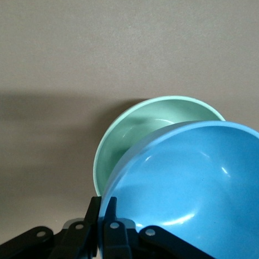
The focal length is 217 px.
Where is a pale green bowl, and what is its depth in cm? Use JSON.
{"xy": [127, 142], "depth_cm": 21.6}
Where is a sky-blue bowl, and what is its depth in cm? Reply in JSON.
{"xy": [205, 191], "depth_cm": 16.2}
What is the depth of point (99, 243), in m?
0.117
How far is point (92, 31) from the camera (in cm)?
20.6
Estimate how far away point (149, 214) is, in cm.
16.5
